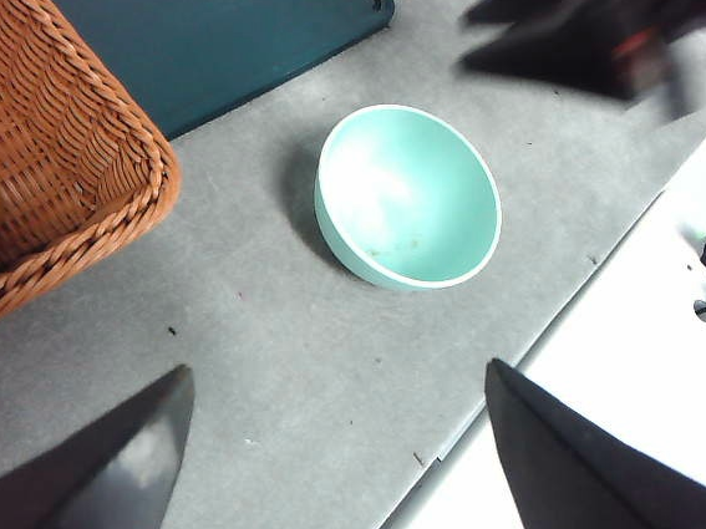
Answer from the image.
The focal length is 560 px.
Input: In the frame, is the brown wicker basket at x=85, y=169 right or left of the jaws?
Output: left
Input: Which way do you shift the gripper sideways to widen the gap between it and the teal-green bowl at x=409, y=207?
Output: left
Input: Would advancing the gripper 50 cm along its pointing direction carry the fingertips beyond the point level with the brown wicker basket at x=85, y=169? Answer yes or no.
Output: yes
